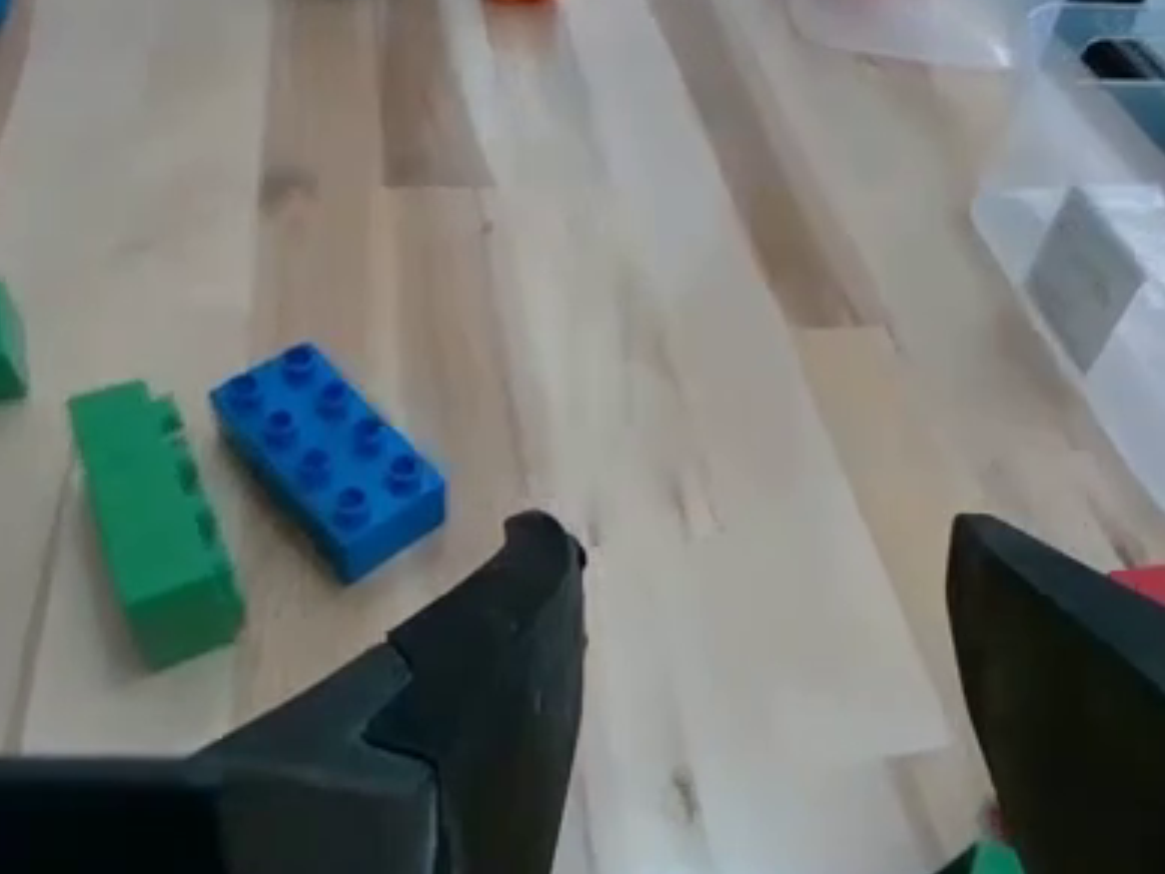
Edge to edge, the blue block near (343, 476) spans 0.034 m.
